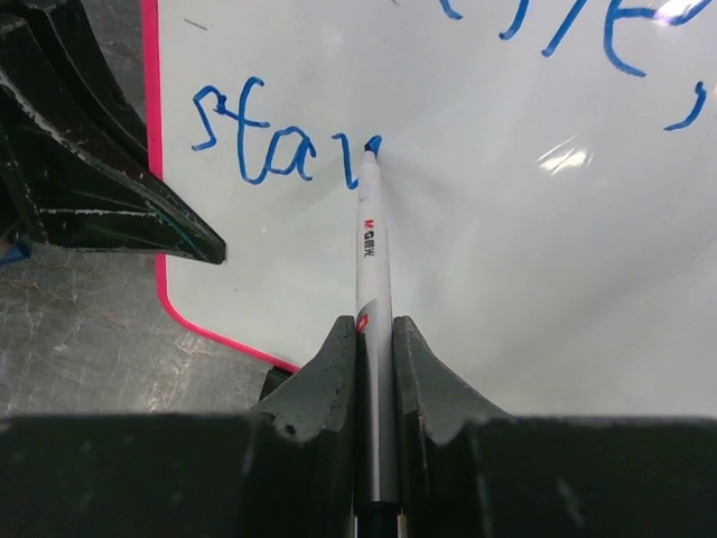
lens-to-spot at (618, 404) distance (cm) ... 23.3
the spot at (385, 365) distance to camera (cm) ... 11.7
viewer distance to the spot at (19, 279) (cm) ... 31.6
